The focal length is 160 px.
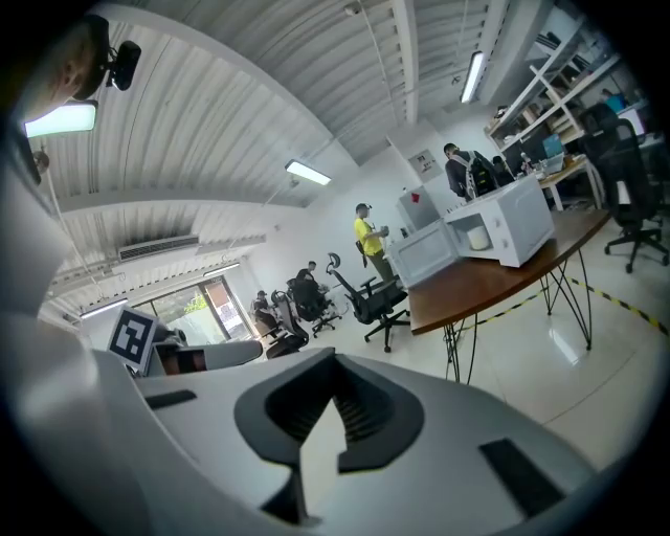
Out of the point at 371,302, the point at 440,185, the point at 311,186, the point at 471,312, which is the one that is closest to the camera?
the point at 471,312

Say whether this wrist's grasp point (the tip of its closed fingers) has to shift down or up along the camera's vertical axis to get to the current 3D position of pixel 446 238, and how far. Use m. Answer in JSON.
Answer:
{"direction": "up", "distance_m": 0.206}

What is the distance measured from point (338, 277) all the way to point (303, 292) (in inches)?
56.55

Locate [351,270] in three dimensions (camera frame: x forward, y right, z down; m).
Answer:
(3.907, 0.432, 0.110)

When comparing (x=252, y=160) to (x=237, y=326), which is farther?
(x=237, y=326)

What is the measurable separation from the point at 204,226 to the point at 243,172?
143.6 centimetres

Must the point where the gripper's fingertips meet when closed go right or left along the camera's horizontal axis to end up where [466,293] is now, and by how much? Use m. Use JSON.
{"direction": "right", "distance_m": 0.478}

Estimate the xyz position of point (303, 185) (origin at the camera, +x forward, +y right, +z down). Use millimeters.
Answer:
(3305, -687, -1803)

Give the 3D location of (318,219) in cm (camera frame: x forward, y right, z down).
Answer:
(398.4, -38.6, -120.9)

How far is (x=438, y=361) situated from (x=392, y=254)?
0.992 metres

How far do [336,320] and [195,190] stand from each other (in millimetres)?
3303

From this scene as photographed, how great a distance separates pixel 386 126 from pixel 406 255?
329.4cm

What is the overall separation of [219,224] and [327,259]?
8.645 ft

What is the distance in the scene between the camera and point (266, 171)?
227.6cm

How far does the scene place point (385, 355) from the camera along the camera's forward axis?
1.444m

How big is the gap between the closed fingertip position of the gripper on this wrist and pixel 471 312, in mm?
525

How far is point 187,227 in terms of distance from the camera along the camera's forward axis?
2241 mm

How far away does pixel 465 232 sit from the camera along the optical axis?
72.9cm

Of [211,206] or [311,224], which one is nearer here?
[211,206]

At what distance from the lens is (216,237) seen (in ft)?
10.356

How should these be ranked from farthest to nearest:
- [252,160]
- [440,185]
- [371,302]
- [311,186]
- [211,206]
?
1. [311,186]
2. [440,185]
3. [211,206]
4. [252,160]
5. [371,302]

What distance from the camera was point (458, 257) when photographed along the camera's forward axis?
0.749 metres

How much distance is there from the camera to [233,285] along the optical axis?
4621 mm

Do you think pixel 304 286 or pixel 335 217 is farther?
pixel 335 217

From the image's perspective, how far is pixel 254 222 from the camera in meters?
3.689

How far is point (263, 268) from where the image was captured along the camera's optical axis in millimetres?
5159

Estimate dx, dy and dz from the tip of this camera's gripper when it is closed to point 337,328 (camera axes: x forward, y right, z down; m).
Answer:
(2.648, 0.076, 1.067)
